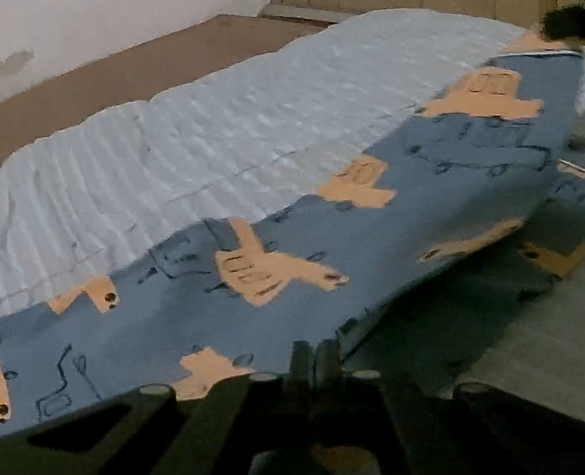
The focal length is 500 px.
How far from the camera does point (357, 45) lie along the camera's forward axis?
61.3 centimetres

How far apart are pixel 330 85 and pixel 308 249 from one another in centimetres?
29.2

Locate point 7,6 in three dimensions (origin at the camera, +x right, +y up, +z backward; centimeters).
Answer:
(-76.5, 61.0, -106.2)

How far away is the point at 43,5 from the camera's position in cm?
111.5

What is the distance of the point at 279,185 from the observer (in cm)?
37.5

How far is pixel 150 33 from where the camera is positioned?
4.321ft

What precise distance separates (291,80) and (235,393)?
50.0cm

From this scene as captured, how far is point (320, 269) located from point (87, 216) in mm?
227

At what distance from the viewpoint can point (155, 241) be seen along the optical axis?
0.344m

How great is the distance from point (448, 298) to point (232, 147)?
26.4cm

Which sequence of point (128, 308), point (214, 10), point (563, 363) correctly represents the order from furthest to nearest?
point (214, 10)
point (128, 308)
point (563, 363)

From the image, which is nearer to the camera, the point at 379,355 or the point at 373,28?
the point at 379,355

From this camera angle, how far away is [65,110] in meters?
0.902

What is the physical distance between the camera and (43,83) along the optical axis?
1.172 m

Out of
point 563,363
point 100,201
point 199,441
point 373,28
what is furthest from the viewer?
point 373,28

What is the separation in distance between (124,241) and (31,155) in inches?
11.08

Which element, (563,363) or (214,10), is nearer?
(563,363)

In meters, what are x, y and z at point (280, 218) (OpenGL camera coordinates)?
(-0.008, 0.012, -0.327)

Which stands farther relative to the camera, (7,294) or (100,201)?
(100,201)

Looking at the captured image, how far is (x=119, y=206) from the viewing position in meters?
0.394

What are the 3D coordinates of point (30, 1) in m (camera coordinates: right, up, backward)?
(-0.709, 0.629, -1.090)

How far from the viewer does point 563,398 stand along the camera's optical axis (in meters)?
0.178

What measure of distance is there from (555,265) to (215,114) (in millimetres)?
366
